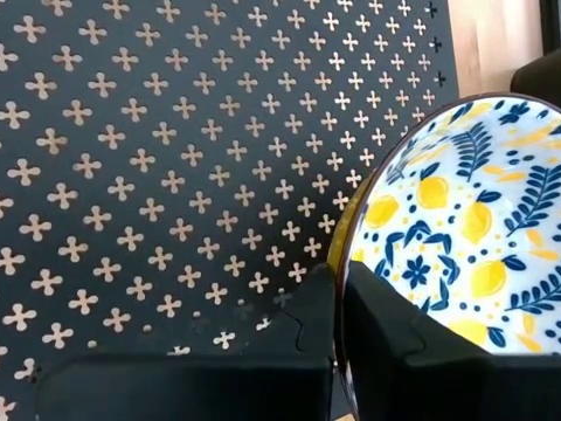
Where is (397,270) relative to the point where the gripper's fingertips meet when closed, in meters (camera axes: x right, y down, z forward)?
(0.027, 0.002, 0.027)

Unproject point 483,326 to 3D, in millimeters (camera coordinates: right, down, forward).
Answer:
(78, 45, 142)

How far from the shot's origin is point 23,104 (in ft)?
0.41

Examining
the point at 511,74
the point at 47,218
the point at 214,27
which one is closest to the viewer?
the point at 47,218

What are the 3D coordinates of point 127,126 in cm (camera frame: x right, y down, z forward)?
(-5.3, -2.9, 13.5)

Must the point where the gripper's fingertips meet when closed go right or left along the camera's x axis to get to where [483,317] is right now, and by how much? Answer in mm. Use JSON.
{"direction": "right", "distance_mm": 63}

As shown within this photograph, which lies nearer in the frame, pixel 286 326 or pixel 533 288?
pixel 286 326

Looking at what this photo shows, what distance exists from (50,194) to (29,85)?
3.5 cm

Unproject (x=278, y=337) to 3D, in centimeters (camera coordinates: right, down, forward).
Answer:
(0.0, 2.1, 6.3)

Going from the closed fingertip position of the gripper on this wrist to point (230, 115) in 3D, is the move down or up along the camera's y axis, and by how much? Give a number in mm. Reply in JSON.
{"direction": "up", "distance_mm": 57}

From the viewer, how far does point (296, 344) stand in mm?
61

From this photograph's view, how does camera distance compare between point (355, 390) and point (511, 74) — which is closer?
point (355, 390)

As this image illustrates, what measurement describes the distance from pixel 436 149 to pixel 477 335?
0.07 meters

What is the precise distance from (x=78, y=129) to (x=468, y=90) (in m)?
0.37

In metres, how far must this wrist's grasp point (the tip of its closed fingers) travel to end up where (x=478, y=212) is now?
0.08

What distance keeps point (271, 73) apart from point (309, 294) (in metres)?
0.10

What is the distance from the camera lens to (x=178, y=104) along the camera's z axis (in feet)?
0.47

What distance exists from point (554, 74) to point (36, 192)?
429 mm

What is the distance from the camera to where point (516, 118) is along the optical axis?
120 millimetres

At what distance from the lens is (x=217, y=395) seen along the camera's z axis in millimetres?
34

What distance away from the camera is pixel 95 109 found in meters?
0.13

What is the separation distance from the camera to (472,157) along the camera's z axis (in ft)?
0.44

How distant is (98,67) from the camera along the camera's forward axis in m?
0.13

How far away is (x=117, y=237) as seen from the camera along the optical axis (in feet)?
0.44

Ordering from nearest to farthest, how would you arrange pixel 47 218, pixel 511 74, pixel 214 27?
pixel 47 218
pixel 214 27
pixel 511 74

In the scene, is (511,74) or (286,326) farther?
(511,74)

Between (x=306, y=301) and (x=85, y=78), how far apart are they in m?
0.11
